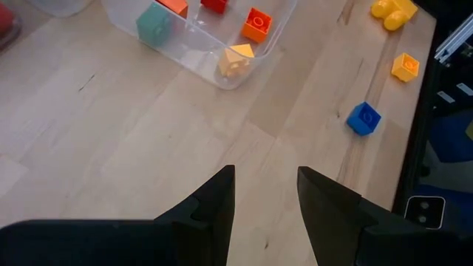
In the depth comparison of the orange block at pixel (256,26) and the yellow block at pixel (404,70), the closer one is the orange block.
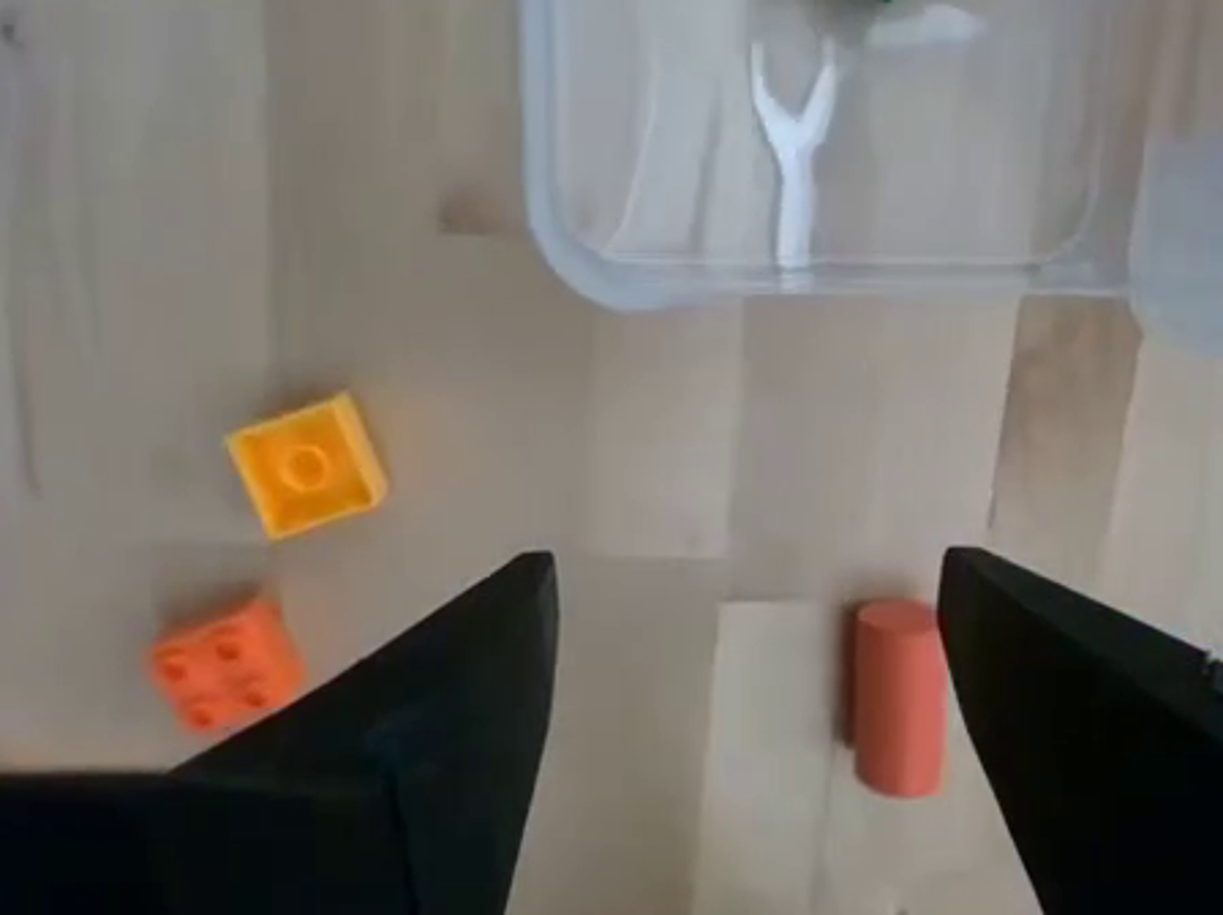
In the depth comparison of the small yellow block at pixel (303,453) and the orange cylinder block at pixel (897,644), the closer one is the small yellow block.
